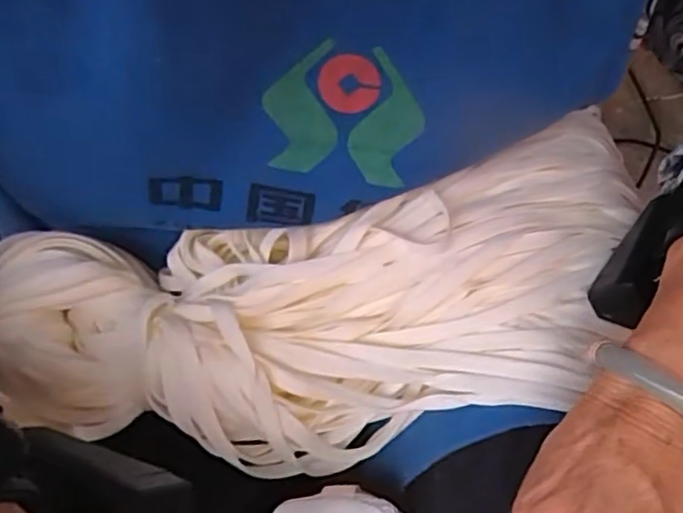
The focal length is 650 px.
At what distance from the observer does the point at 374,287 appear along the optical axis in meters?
0.307

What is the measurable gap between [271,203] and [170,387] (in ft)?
0.305

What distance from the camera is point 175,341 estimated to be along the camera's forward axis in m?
0.316

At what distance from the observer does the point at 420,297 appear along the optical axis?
0.989ft

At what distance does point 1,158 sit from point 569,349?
0.273m

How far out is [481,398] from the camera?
28.2 cm

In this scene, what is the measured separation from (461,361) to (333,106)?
0.124m

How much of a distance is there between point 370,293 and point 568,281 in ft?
0.311

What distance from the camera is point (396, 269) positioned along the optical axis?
1.003 ft

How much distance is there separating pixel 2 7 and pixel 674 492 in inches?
10.83

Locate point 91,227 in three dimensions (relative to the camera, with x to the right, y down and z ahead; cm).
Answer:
(-11.9, -1.4, 36.3)

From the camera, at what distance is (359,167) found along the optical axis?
29.7 centimetres

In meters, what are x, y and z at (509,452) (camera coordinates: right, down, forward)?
(0.074, 0.086, 0.276)

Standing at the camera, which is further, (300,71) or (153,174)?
(153,174)

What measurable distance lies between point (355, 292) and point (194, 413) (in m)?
0.089

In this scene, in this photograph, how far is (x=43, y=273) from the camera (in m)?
0.328

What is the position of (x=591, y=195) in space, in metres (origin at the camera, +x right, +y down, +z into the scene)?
(0.131, -0.032, 0.324)

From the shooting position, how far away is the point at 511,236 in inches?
11.92

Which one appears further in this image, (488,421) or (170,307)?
(170,307)

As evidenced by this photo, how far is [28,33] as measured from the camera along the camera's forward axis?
10.10 inches

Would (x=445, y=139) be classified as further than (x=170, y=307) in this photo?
No
